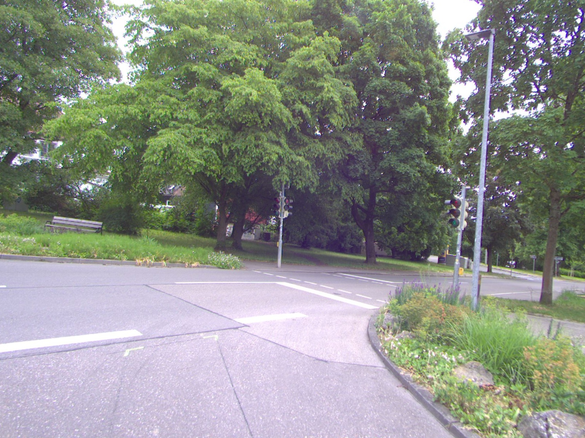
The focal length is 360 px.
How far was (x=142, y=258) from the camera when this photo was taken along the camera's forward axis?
36.7 ft

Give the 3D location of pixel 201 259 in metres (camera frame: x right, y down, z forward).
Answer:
(-3.12, 1.35, 12.66)

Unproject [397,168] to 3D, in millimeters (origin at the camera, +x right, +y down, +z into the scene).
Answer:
(5531, -2538, 18586)

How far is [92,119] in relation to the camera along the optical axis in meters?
13.6

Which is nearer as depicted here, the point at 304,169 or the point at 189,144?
the point at 189,144

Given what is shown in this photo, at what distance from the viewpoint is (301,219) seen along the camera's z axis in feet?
71.2

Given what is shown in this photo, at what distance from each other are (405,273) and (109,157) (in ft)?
57.5

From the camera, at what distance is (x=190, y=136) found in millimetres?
14069

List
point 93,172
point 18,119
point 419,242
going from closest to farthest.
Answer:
point 93,172, point 18,119, point 419,242

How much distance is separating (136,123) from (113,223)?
1046 cm

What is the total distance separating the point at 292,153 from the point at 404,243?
17.7 meters

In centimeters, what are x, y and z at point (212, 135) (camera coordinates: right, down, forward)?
(-305, -308, 1424)

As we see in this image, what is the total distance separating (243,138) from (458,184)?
1585cm

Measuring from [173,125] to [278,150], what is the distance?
13.7ft

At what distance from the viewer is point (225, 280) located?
9789 mm

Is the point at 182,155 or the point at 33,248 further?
the point at 182,155

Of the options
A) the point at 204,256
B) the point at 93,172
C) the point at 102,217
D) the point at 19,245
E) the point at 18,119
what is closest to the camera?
the point at 19,245

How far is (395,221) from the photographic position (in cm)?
2431

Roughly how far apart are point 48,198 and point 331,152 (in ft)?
74.1

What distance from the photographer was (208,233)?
36.1 meters

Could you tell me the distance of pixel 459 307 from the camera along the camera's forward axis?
21.0 ft

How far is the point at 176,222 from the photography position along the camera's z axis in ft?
105

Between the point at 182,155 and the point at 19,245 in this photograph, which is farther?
the point at 182,155
